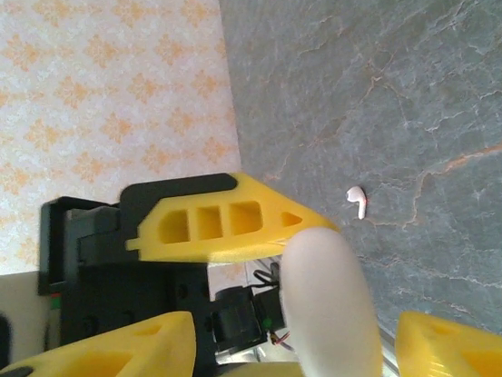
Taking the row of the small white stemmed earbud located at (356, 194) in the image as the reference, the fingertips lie below it.
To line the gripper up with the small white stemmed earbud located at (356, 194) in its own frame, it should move 6 centimeters right and 8 centimeters down.
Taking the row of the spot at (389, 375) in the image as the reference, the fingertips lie above it.
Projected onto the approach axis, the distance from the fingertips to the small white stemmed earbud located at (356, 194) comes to 24 centimeters.
